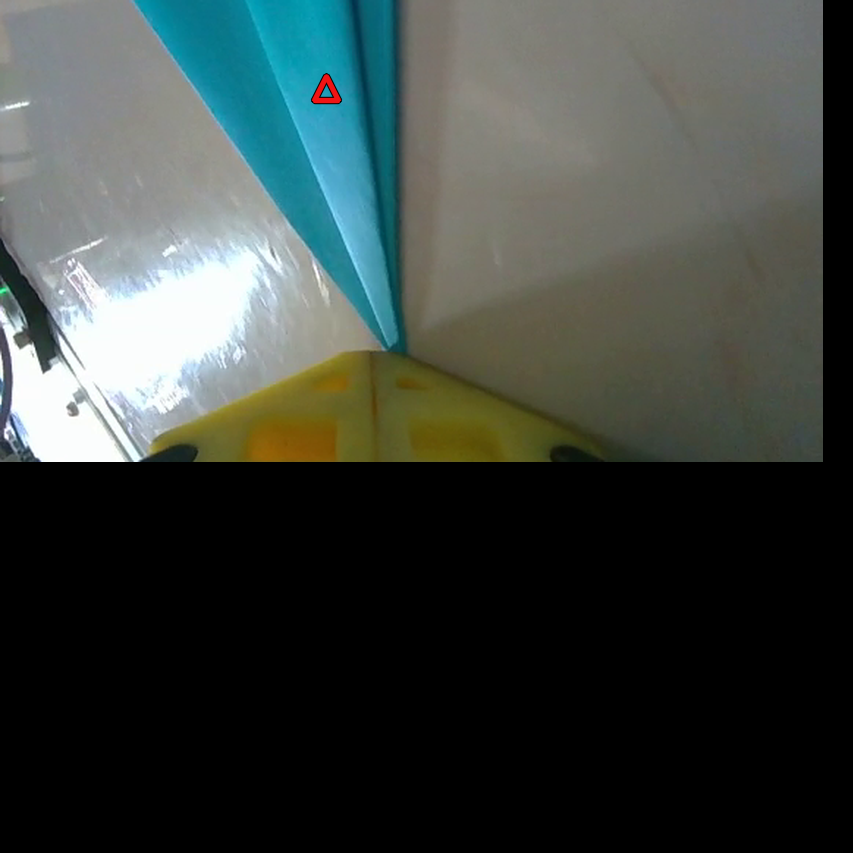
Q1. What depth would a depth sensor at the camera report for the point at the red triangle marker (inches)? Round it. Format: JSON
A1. {"answer_in": 3}

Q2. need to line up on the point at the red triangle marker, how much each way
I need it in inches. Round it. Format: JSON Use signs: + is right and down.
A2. {"right_in": 0, "down_in": -2}

